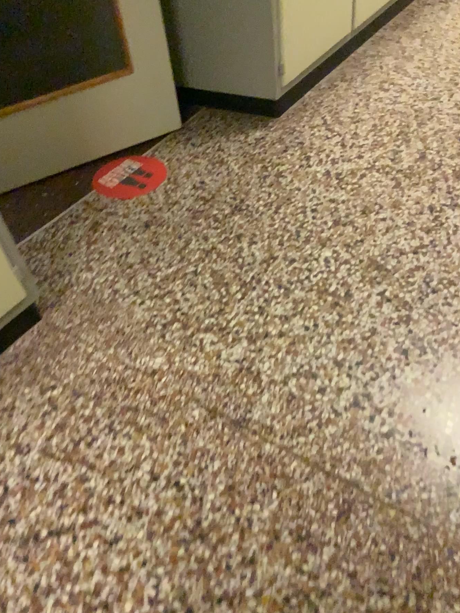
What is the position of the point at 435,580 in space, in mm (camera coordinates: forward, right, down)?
(1063, 395, 527)

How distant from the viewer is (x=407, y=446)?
1.25 m

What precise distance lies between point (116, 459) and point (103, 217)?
3.25ft

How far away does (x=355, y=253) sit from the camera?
1.72m

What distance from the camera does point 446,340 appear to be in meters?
1.45

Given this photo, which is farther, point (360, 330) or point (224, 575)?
point (360, 330)

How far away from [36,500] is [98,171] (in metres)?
1.38

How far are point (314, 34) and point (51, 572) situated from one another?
218cm

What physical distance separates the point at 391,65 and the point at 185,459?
220cm

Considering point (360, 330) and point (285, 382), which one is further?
point (360, 330)

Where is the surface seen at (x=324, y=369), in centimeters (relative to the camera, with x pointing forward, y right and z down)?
(143, 25, 16)

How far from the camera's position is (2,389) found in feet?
4.84

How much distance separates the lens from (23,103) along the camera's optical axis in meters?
2.00

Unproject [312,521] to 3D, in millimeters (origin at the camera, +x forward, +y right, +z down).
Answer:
(1160, 173, 453)

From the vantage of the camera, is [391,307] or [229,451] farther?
[391,307]

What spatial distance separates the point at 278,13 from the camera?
2.02 meters

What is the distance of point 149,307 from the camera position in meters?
1.64

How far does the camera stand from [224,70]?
2.25m

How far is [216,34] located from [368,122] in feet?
2.35

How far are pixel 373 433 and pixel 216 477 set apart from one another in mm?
380

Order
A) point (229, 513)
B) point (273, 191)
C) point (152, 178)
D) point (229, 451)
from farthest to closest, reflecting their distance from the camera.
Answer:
point (152, 178) > point (273, 191) > point (229, 451) > point (229, 513)

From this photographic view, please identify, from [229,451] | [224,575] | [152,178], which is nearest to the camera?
[224,575]

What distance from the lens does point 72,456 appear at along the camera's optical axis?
1.32m
